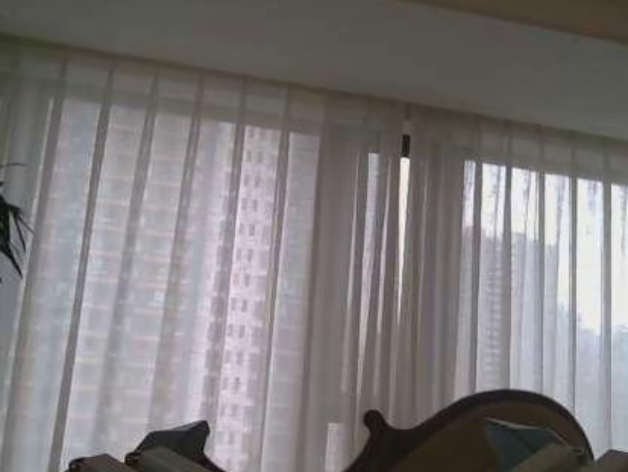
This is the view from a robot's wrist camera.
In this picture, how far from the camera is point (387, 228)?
~9.0 ft.
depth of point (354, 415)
~8.1 ft.
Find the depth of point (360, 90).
~8.7 ft.
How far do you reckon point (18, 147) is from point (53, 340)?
~2.7 ft.
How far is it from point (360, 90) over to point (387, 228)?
~2.0 ft.
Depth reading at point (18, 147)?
~8.3 ft.
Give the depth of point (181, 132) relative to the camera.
~8.7 ft.
